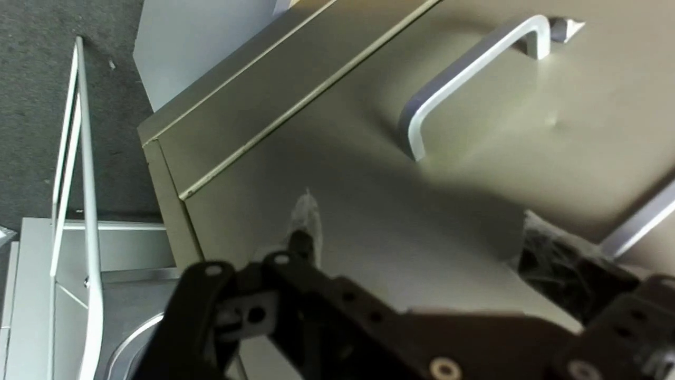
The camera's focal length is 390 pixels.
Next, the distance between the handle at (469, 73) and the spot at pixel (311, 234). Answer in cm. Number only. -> 11
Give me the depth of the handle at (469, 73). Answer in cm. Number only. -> 19
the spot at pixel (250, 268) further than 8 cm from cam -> yes
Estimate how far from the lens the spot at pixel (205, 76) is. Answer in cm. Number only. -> 34
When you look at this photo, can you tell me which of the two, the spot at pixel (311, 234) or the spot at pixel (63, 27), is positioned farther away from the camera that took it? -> spot at pixel (63, 27)
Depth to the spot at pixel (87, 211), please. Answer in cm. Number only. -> 49
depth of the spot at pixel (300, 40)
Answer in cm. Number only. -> 32
